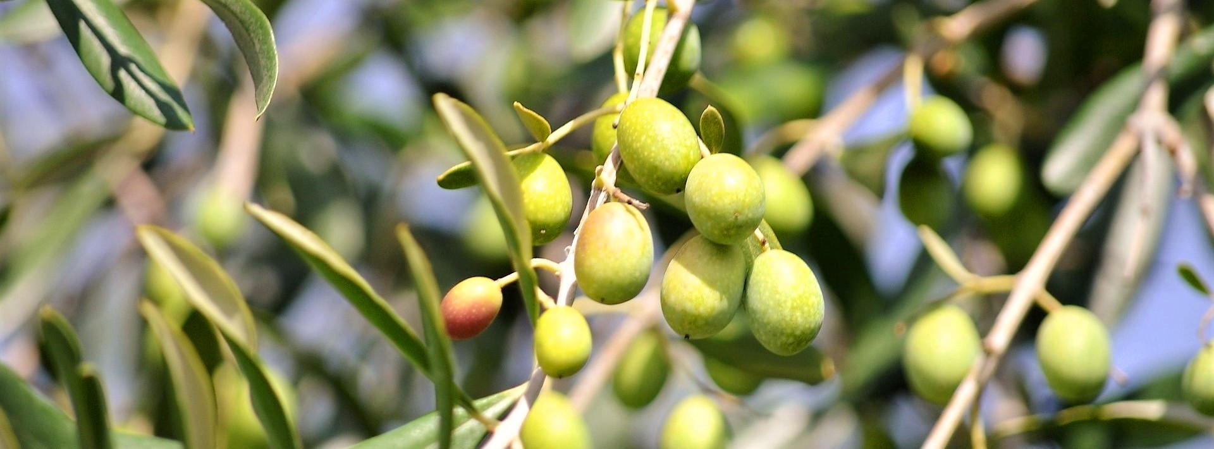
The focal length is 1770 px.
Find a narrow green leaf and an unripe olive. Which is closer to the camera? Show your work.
Narrow green leaf: at (494, 186), depth ≈ 29.8 cm
Unripe olive: at (783, 302), depth ≈ 33.2 cm
Comparison: 29.8 < 33.2
Closer: narrow green leaf
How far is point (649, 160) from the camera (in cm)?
32.5
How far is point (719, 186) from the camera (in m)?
0.317
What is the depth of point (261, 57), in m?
0.352
